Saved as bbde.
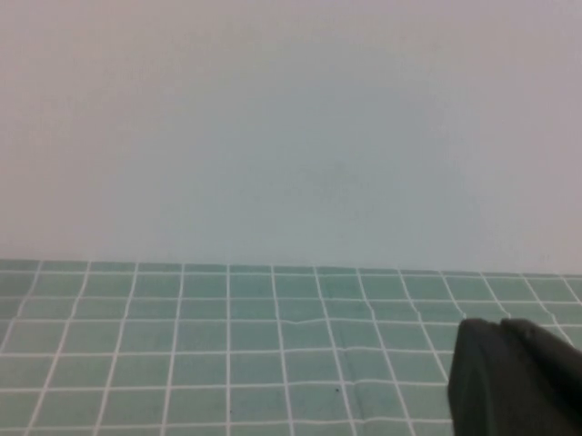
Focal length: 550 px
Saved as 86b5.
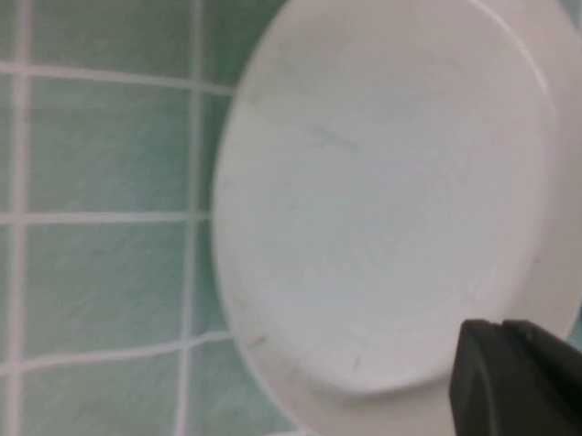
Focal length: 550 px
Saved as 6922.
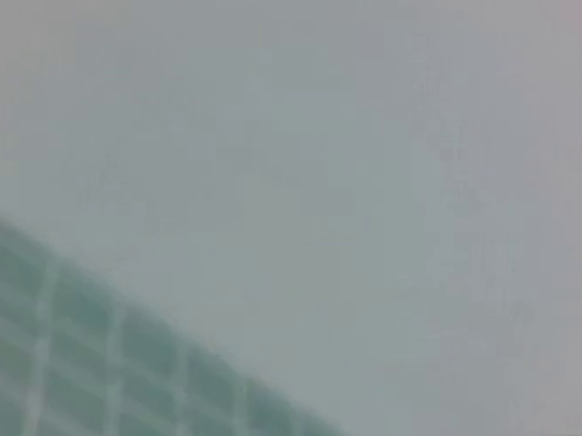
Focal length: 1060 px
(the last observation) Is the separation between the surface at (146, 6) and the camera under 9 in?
Nope.
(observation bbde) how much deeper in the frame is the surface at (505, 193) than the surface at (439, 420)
Looks like 5.6 in.
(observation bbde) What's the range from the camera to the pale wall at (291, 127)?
Depth: 23.0 in.
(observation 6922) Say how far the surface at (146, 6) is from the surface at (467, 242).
The distance is about 9.2 in.
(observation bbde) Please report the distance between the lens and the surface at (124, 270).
26.5 in or so.
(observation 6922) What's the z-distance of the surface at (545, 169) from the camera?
The camera is 24.4 in from the surface at (545, 169).
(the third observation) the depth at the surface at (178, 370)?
23.2 in from the camera.
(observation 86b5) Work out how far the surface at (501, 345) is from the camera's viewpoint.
Its depth is about 3.9 in.
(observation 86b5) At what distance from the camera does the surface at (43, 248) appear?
Approximately 6.6 in.
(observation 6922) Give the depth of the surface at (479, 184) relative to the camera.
The depth is 24.4 in.
